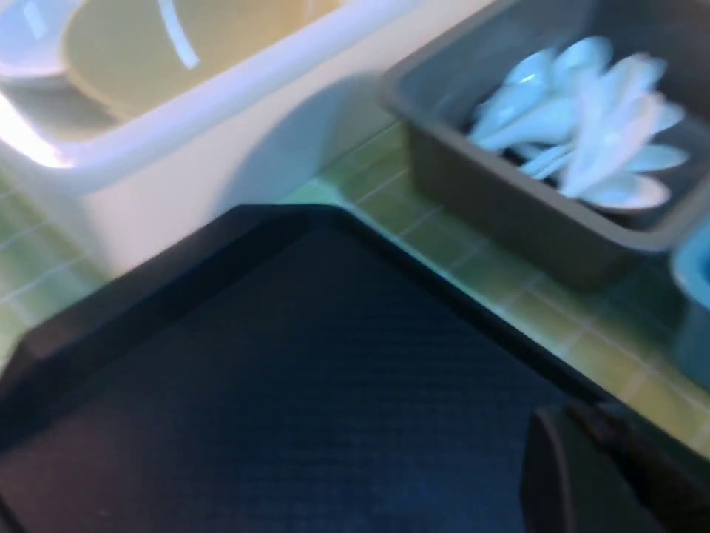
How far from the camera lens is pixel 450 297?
44.0 centimetres

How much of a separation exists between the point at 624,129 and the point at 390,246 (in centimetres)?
22.0

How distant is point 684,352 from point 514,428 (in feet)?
0.383

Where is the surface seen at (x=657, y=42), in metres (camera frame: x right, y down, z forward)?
(0.252, -0.186, 0.575)

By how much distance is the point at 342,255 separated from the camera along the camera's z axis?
47.3 cm

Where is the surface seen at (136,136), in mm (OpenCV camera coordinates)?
(-115, -69, 353)

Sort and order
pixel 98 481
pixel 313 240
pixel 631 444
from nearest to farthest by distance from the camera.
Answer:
1. pixel 631 444
2. pixel 98 481
3. pixel 313 240

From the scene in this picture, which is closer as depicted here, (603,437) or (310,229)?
(603,437)

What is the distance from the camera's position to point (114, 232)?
15.67 inches

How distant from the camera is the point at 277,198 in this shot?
51.2 centimetres

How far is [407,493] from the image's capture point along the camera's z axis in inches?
14.07

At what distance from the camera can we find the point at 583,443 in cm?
9.7

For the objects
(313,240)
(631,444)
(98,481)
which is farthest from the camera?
(313,240)

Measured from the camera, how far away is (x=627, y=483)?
0.301 ft

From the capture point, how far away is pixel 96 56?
536 millimetres

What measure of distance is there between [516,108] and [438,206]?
4.07 inches

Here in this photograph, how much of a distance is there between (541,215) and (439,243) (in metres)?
0.083

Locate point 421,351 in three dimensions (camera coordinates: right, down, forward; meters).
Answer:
(0.041, 0.053, 0.420)

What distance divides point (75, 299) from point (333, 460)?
0.210 metres

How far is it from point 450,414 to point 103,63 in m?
0.387

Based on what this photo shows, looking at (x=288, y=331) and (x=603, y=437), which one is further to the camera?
(x=288, y=331)

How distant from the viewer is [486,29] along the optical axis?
0.512 m

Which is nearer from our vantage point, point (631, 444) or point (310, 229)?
point (631, 444)
